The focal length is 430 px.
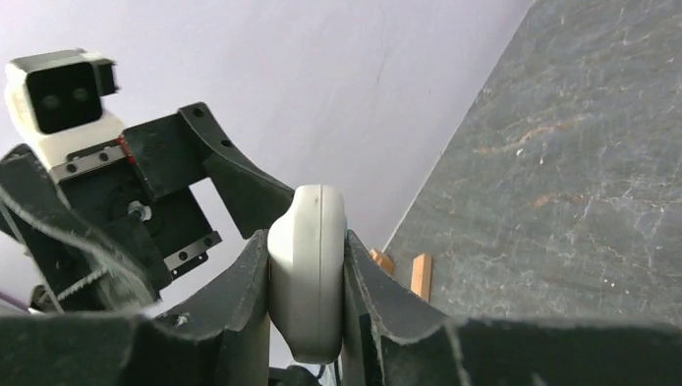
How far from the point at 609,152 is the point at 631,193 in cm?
5.7

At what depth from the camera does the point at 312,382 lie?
530 mm

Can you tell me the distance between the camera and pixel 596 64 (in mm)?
510

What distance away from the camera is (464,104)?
80.3 cm

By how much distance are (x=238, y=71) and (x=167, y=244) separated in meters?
0.505

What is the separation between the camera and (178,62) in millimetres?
685

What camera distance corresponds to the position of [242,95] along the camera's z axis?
72.1cm

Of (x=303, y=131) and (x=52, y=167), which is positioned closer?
(x=52, y=167)

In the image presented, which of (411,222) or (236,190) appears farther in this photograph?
(411,222)

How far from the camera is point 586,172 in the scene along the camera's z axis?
0.448 meters

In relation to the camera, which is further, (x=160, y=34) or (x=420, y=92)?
(x=420, y=92)

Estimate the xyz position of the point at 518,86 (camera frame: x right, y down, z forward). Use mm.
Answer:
(255, -153, 628)

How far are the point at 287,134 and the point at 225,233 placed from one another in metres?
0.214

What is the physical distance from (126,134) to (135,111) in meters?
0.490

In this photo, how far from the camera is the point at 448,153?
2.357 feet

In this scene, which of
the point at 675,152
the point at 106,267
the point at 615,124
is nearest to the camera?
the point at 106,267

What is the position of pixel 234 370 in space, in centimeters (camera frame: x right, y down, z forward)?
(-1.7, 2.8, 6.5)

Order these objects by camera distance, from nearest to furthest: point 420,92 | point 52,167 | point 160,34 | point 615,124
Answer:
point 52,167 < point 615,124 < point 160,34 < point 420,92

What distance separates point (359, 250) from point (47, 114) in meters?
0.228

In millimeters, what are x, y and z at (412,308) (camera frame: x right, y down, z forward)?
(13, 22, 82)

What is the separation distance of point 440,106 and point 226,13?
0.412 m

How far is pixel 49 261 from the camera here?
20.9 cm

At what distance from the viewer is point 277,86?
0.729 m
